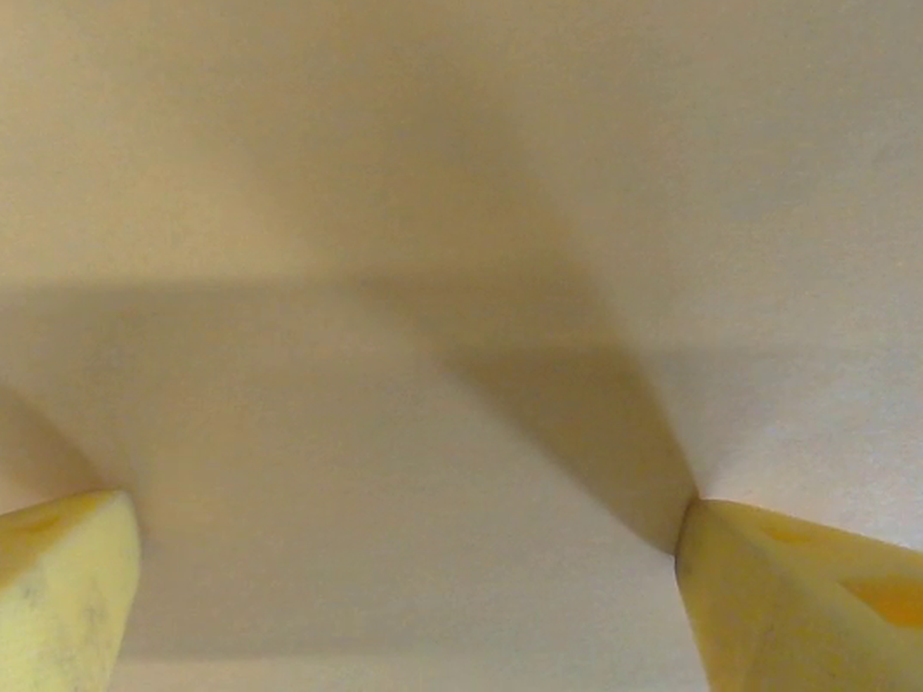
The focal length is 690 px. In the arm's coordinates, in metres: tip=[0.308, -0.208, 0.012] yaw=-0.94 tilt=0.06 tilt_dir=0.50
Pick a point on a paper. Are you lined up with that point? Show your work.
Paper: pixel (415, 120)
Where the gripper would land: (409, 526)
Gap right in the picture ≈ 0.000 m
Gap up in the picture ≈ 0.056 m
Picture right, in the arm's axes = (cos(yaw), sin(yaw)) = (cos(-0.94), sin(-0.94)) = (0.590, -0.808)
Picture up, in the arm's axes = (-sin(yaw), cos(yaw)) = (0.808, 0.590)
Move = gap right * picture right + gap up * picture up = 0.000 * (0.590, -0.808) + 0.056 * (0.808, 0.590) = (0.045, 0.033) m
Target = tip + move = (0.308, -0.208) + (0.045, 0.033) = (0.353, -0.175) m
Distance to move = sqrt(0.045^2 + 0.033^2) = 0.056 m
Lined up (within 0.02 m)? 0.056 >= 0.02, so no
